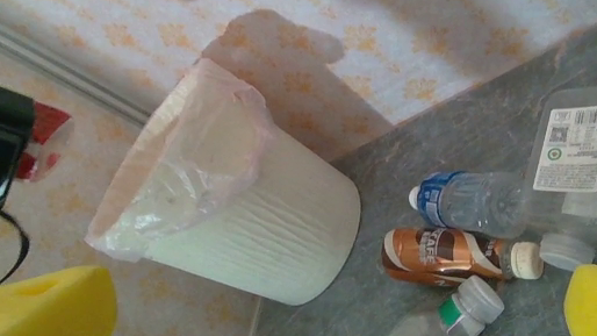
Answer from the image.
Q1. Seen from behind a backlit sign showing this photo, does the brown bottle near <425, 256> appear to the right or left of the white cap near <526, 264>?
A1. Right

Q2. Which half of the photo could you skip when looking for the white cap near <526, 264>, right or left?
A2. Left

Q3. Rotate the picture 90 degrees anticlockwise: which edge, bottom or top, is the brown bottle near <425, 256> now closer to?
A3. Top

